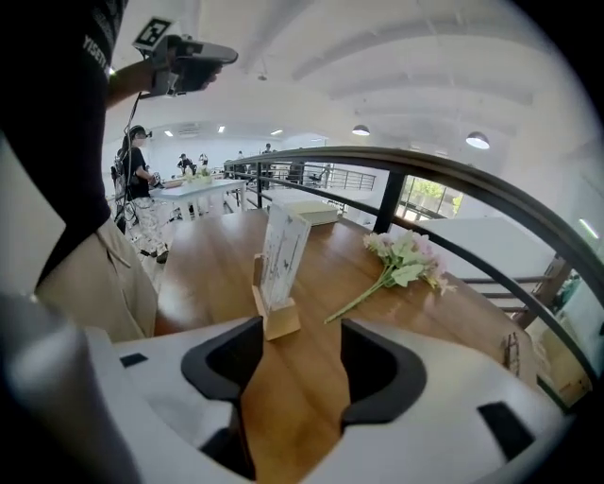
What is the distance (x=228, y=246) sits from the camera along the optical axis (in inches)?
12.95

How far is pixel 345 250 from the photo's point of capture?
33.7 centimetres

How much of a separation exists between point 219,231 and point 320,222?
32.1 centimetres

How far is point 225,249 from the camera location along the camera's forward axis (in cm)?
31.7

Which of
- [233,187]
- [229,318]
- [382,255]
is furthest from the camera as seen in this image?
[233,187]

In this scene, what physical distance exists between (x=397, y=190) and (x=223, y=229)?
590mm

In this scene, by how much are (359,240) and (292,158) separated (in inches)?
29.07

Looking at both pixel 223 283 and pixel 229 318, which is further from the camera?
pixel 223 283

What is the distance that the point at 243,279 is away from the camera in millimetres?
237

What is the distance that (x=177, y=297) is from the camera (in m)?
0.180

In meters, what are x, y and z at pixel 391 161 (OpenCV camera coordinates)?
(0.293, -0.281, 0.385)

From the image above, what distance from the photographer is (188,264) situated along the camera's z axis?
254 millimetres

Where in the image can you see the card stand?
(281, 321)

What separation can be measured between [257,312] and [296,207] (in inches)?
14.41

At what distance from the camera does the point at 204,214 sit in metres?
2.508

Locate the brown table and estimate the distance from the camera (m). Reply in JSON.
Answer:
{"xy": [217, 273], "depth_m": 0.242}

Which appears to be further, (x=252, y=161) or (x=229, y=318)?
(x=252, y=161)

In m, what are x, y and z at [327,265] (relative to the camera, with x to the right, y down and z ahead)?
(0.052, 0.037, 0.281)

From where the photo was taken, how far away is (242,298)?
0.202 m
